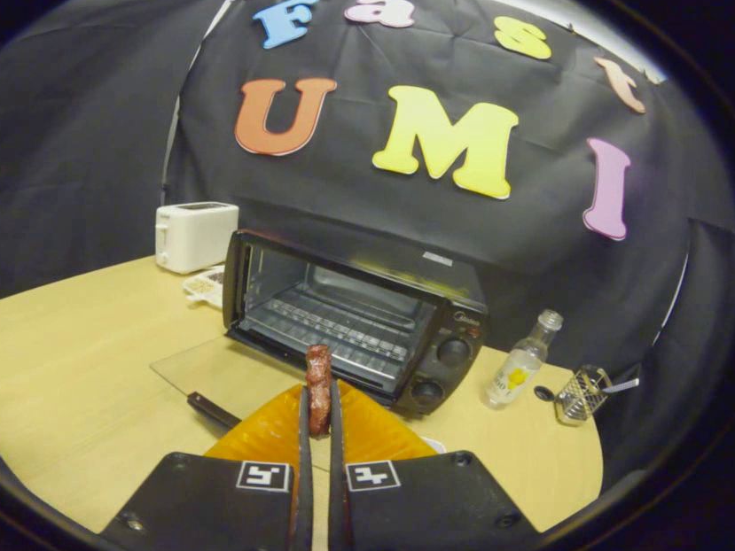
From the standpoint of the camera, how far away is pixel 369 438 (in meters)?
0.087

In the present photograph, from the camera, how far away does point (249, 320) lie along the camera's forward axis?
41.1 cm

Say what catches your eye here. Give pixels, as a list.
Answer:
- oven (357, 317)
- lowered glass door (207, 368)

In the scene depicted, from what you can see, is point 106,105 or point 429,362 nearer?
point 429,362

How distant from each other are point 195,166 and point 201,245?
347mm

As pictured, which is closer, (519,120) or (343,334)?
(343,334)

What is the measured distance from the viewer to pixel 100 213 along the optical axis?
0.607 meters

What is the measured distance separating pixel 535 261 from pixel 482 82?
54.1cm

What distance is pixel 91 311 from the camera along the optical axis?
34.9 centimetres

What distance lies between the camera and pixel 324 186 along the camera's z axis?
714mm

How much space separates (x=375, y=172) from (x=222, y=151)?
454 millimetres

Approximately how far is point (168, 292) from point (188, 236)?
0.152 meters

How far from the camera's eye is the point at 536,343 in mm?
376

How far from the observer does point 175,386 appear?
28.5 cm

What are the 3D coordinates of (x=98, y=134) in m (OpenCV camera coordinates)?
(-0.839, -0.544, 0.493)

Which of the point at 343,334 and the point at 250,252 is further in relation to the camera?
the point at 343,334

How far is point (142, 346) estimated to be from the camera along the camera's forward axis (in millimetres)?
332

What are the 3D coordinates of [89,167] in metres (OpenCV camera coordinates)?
(-0.886, -0.418, 0.525)
